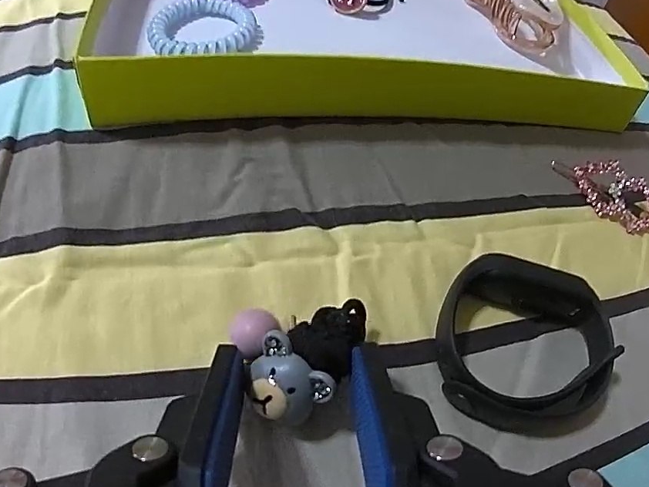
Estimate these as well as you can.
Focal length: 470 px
Getting the pink rhinestone hair clip to the grey-blue bear-head charm means moving it which way on screen, right or left?
1) left
2) right
1
To reach the lime-green tray at pixel (321, 62), does the pink rhinestone hair clip need to go left or right, judging by the image?
1) left
2) right
1
Is the grey-blue bear-head charm supposed to come closer to the camera or go farther from the camera to get to the lime-green tray at pixel (321, 62)?
1) farther
2) closer
1
To put the lime-green tray at pixel (321, 62) at the grey-blue bear-head charm, which way in the frame must it move? Choose up or down.
1) up
2) down
2
Image question: is the pink rhinestone hair clip up or down from the lime-green tray at pixel (321, 62)?
1) down
2) up
1
Is the grey-blue bear-head charm wider than a width of 8.7 millimetres?
1) No
2) Yes
2
When the grey-blue bear-head charm is moved over to the pink rhinestone hair clip, does it end up farther from the camera or closer to it?
1) farther
2) closer
1
